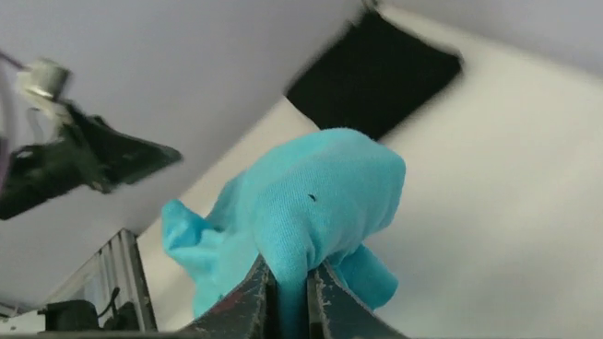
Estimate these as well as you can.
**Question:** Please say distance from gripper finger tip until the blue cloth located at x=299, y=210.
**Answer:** 31 millimetres

